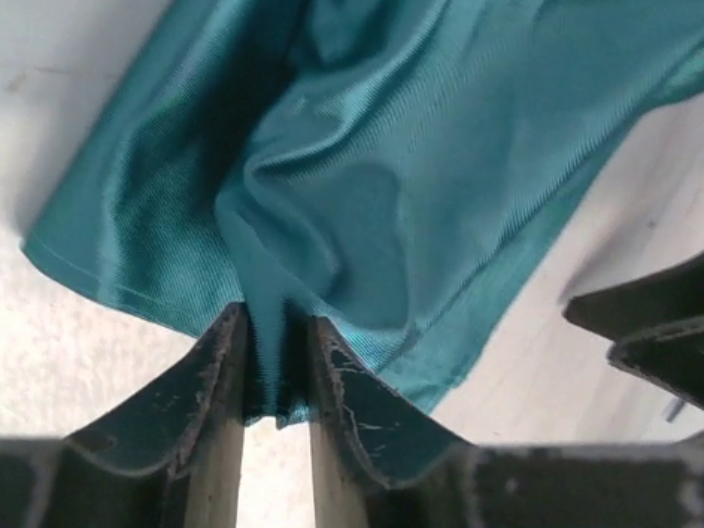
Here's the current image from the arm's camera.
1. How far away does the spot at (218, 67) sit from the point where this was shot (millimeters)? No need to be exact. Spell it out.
One hundred seventy-two millimetres.
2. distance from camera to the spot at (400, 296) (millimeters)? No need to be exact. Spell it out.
Two hundred twenty-three millimetres.
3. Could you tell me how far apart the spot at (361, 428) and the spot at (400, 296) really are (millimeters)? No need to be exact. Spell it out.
One hundred forty-three millimetres.
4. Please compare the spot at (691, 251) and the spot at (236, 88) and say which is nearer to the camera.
The spot at (236, 88).
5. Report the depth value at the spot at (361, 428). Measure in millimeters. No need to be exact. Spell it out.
Eighty-one millimetres.
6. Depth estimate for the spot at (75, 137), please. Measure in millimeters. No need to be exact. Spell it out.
One hundred sixty-three millimetres.
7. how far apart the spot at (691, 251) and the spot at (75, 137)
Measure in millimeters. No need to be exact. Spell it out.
Four hundred thirty-two millimetres.
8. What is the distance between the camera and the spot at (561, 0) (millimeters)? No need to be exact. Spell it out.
Two hundred fifty-nine millimetres.
